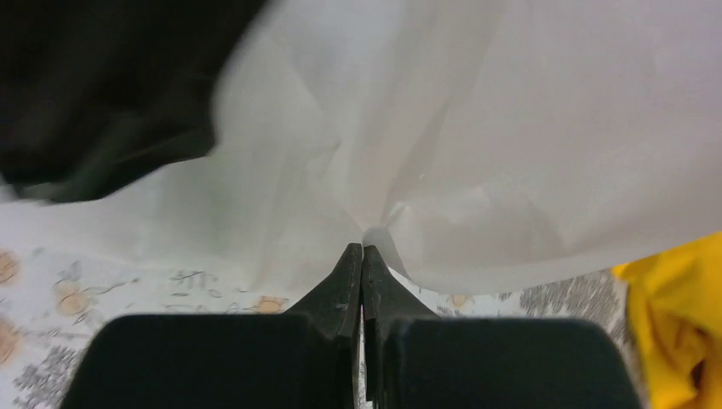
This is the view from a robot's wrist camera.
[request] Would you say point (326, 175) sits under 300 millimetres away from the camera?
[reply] yes
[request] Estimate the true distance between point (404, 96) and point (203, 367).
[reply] 226 millimetres
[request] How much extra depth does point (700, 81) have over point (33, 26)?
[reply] 180 millimetres
